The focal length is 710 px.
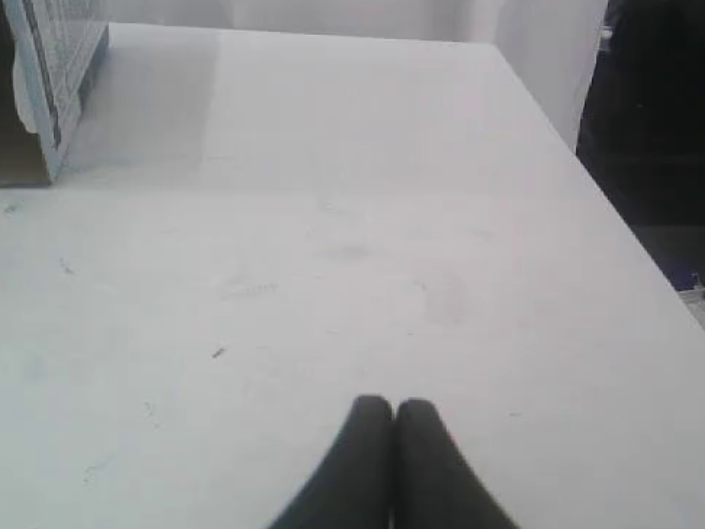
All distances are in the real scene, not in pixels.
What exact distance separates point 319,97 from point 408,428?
1.729 ft

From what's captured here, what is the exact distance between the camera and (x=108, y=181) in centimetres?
46.9

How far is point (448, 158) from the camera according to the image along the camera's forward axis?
1.742 feet

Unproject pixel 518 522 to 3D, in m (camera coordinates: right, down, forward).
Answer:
(0.066, 0.103, 0.282)

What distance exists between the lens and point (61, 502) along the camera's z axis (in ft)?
0.917

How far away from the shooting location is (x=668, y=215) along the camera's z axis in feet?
6.509

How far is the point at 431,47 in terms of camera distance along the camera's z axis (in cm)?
72.7

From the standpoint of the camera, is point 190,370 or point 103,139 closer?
point 190,370

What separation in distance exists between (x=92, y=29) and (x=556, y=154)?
37.6 cm

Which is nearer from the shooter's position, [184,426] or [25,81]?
[184,426]

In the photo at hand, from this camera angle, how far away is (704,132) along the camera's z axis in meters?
2.062

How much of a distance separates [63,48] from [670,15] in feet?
5.845

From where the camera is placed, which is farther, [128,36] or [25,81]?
[128,36]

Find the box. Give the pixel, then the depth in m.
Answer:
(21, 70), 0.409 m

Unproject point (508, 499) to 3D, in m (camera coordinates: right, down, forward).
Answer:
(0.064, 0.096, 0.291)

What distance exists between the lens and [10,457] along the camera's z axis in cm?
29.5

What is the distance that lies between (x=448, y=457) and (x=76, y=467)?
0.237m

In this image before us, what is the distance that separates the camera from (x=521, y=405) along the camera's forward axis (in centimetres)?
33.2
